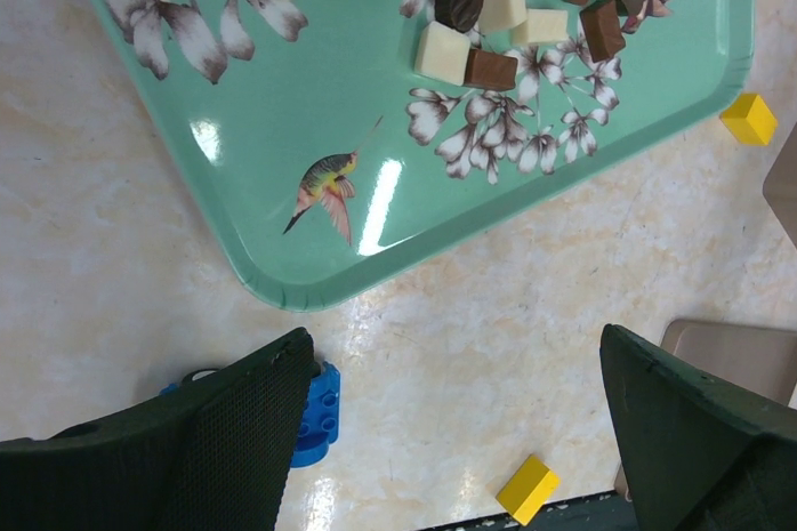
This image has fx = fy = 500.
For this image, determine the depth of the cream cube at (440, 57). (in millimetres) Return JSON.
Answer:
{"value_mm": 269}
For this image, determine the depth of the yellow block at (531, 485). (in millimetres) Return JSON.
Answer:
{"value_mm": 420}
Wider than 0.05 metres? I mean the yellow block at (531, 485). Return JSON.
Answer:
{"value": false}
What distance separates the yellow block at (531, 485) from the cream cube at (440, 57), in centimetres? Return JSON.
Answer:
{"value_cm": 34.3}
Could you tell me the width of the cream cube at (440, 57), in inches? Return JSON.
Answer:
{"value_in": 1.1}
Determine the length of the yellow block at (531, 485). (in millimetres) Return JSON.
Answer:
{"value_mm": 50}
